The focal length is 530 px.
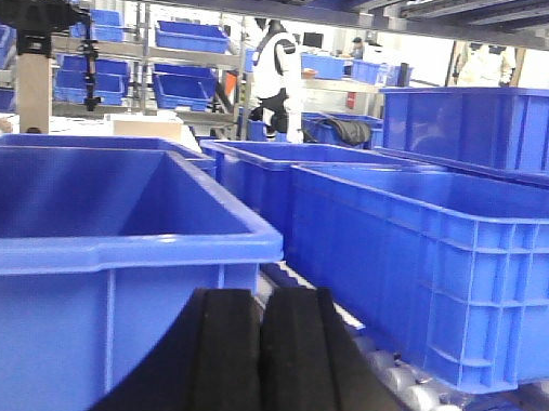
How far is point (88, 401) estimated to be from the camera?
1.042 ft

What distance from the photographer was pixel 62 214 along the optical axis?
686 mm

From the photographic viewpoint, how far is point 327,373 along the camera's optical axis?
88 millimetres

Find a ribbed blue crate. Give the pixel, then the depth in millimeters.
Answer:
(457, 259), 486 millimeters

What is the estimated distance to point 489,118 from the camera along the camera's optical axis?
101.3 cm

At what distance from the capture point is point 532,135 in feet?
3.278

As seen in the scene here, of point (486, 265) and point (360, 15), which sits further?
point (360, 15)

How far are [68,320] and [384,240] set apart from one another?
367mm

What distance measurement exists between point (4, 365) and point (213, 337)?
0.827ft

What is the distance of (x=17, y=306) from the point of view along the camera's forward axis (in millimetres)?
290

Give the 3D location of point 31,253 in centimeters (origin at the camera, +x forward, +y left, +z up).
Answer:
(27.7, 12.6, -2.5)

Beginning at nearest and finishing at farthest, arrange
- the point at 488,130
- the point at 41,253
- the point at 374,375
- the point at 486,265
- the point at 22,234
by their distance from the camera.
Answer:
the point at 374,375
the point at 41,253
the point at 486,265
the point at 22,234
the point at 488,130

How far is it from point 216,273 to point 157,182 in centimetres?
41.2

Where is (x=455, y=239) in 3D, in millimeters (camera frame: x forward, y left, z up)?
(486, -159, -30)

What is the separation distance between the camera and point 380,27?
48.67 inches

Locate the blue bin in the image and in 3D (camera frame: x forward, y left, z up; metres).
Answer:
(46, 259), at (0.280, 0.120, -0.028)

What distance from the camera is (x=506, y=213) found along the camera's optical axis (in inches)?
31.79

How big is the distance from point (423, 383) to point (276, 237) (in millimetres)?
295
